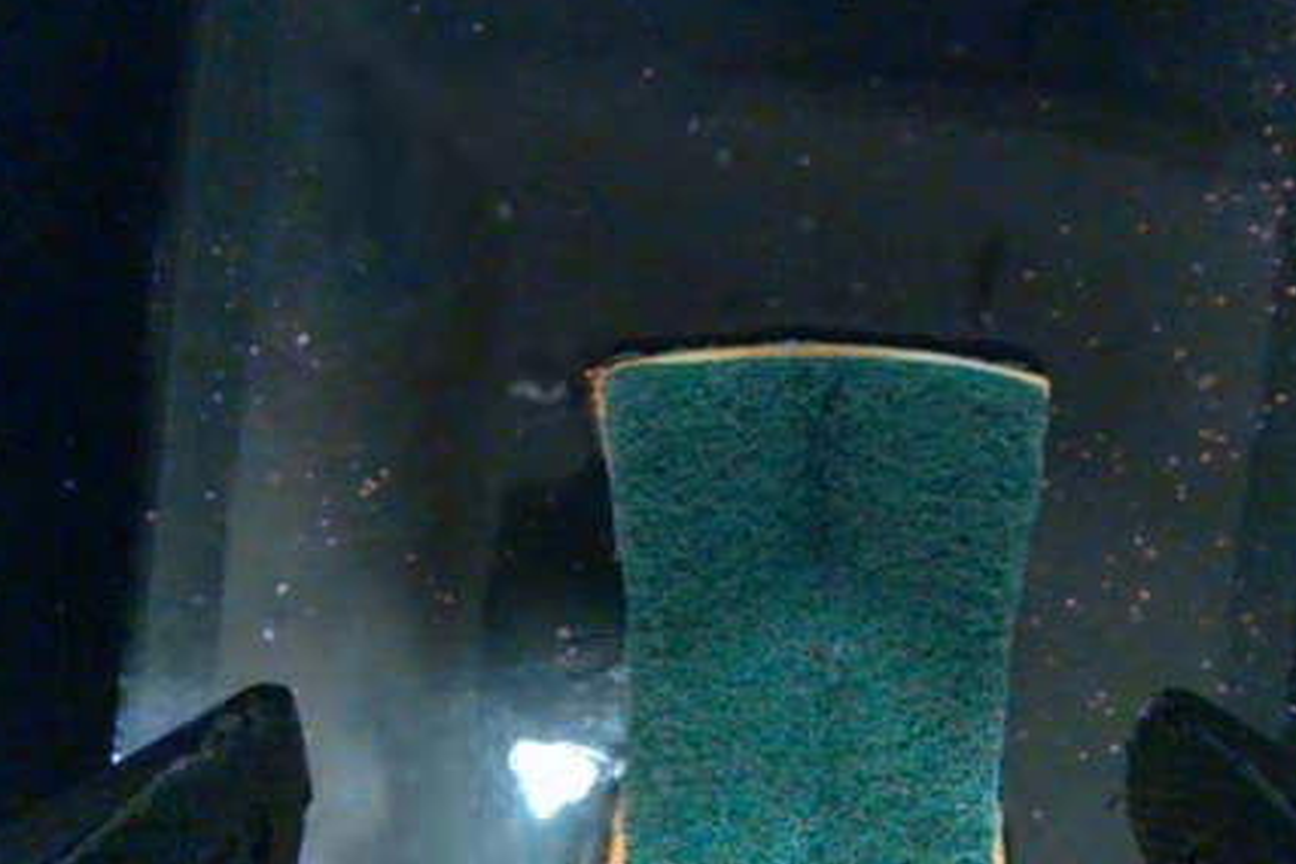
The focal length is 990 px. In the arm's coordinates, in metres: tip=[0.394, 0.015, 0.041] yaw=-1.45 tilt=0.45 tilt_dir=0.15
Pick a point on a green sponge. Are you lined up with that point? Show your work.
Green sponge: pixel (822, 466)
Going straight down, the gripper lands at: (715, 638)
Offset right in the picture ~ 0.014 m
Offset up in the picture ~ 0.023 m
Picture right, in the arm's axes = (cos(yaw), sin(yaw)) = (cos(-1.45), sin(-1.45)) = (0.121, -0.993)
Picture up, in the arm's axes = (-sin(yaw), cos(yaw)) = (0.993, 0.121)
Move = offset right * picture right + offset up * picture up = 0.014 * (0.121, -0.993) + 0.023 * (0.993, 0.121) = (0.025, -0.011) m
Goal = tip + move = (0.394, 0.015) + (0.025, -0.011) = (0.419, 0.004) m
Distance to move = sqrt(0.025**2 + (-0.011)**2) = 0.027 m
Lined up (within 0.02 m)? 0.027 >= 0.02, so no
